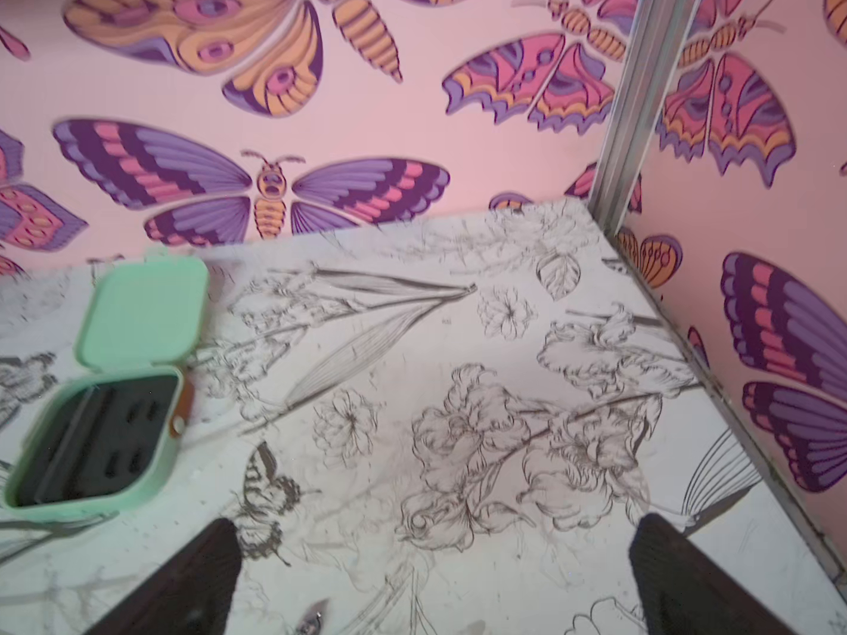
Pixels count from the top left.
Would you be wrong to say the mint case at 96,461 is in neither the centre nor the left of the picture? yes
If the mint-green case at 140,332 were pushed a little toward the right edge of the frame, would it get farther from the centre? no
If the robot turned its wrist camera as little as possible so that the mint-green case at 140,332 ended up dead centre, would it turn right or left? left
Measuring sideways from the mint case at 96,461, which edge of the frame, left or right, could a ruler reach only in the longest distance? right
